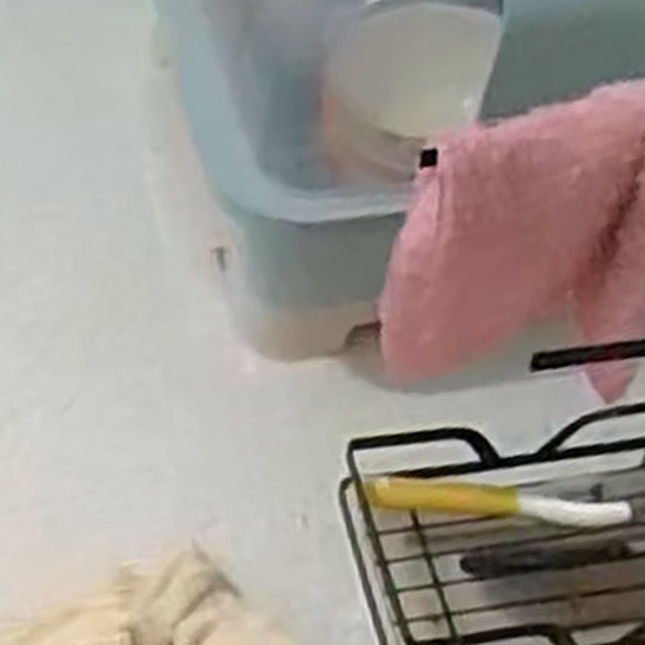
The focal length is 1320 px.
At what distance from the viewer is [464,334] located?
64.3 centimetres

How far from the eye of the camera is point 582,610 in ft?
2.404

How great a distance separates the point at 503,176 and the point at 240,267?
0.323 m

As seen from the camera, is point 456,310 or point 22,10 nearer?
point 456,310

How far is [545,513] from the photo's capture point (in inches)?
29.00

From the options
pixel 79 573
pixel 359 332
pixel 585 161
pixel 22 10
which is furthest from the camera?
pixel 22 10

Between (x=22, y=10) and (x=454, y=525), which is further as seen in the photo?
(x=22, y=10)

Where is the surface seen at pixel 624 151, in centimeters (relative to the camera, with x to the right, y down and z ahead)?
(12.6, -7.2, 58.3)

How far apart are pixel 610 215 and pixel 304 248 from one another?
29.7cm

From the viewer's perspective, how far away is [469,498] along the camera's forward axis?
74.6 cm

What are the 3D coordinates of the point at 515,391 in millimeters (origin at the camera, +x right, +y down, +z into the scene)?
(120, 44, 857)

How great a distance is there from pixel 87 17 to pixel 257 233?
0.972 feet

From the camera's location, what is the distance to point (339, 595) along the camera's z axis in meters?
0.739

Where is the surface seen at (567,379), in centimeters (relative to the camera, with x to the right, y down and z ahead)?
(15.3, 3.6, 86.0)

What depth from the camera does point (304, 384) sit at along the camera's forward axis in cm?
85.0

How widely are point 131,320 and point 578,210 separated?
373 mm

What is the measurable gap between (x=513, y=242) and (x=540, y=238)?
0.47 inches

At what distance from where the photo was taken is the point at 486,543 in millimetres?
736

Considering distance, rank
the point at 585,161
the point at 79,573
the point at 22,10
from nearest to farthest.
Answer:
the point at 585,161 → the point at 79,573 → the point at 22,10

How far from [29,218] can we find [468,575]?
41.3cm

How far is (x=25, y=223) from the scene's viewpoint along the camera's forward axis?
0.933 meters

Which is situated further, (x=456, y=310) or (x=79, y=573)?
(x=79, y=573)

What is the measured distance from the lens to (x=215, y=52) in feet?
3.102
